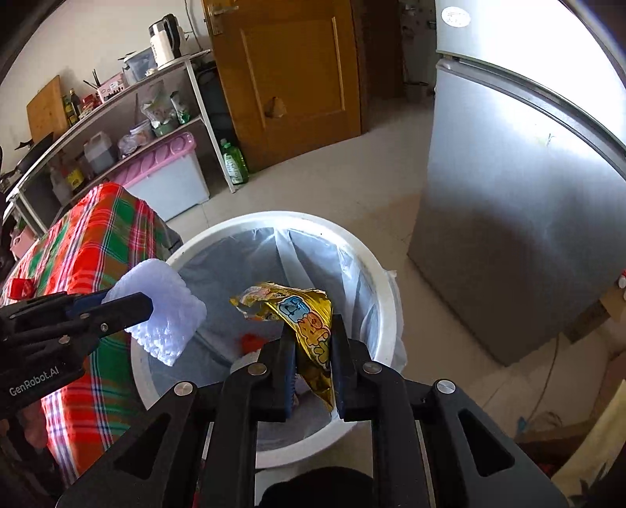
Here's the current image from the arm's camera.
What's the camera depth reading for the pink-lidded box at <164, 172>?
1) 1.76 m
2) 0.22 m
3) 0.44 m
4) 0.88 m
4) 0.88 m

please estimate depth for the green bottle at <234, 164>
1) 1.61 m
2) 1.07 m
2) 1.07 m

Of the crumpled gold snack wrapper at <308, 317> and the wooden door at <289, 78>, which has the smaller depth?
1) the crumpled gold snack wrapper
2) the wooden door
1) the crumpled gold snack wrapper

Estimate the camera's range to the spot at <231, 124>.
1) 1.64 m
2) 1.03 m
2) 1.03 m

depth of the small red scrap at <250, 342>
1) 0.31 m
2) 1.49 m
3) 0.14 m
4) 0.68 m
1) 0.31 m

